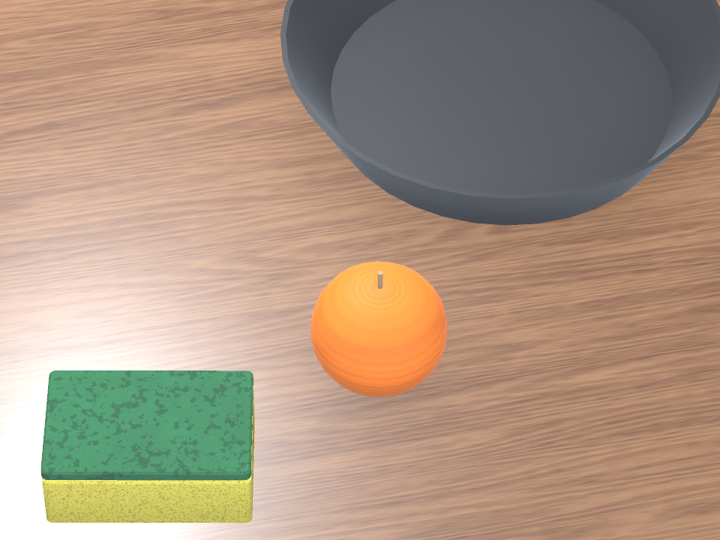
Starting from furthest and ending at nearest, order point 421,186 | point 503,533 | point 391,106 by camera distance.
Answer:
point 391,106 > point 421,186 > point 503,533

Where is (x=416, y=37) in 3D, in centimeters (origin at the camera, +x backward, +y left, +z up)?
(-156.3, -3.1, 12.9)

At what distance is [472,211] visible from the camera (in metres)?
1.45

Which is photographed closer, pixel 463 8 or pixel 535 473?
pixel 535 473

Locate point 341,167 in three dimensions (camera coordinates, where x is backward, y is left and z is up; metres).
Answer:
(-1.500, 0.010, 0.055)

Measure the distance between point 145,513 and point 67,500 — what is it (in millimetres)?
38

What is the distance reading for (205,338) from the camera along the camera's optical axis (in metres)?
1.42

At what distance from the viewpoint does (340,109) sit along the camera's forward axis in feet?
5.00

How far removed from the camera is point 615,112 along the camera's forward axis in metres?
1.52

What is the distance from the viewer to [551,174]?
1.49 m

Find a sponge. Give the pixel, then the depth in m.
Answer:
(148, 446), 1.319 m

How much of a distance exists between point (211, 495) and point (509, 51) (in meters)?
0.36

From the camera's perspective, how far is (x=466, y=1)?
1.58 m

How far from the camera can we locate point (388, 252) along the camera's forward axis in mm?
1458

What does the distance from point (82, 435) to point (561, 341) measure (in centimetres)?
25.4

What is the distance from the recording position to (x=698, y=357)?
55.59 inches

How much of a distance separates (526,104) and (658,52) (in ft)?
0.28

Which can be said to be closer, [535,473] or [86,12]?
[535,473]
